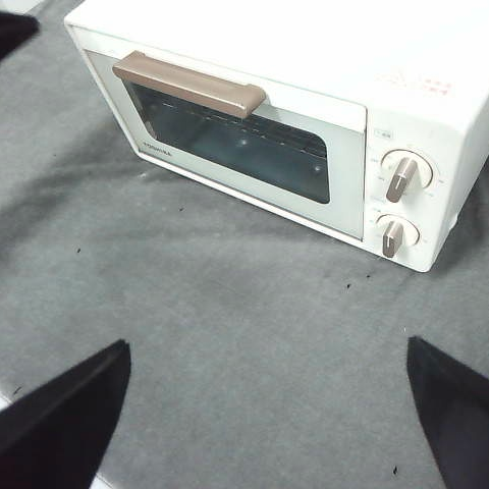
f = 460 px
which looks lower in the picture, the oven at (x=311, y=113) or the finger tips The finger tips
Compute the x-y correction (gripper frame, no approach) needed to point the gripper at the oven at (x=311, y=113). Right: 31 mm and up: 39 mm
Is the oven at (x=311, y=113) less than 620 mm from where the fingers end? Yep
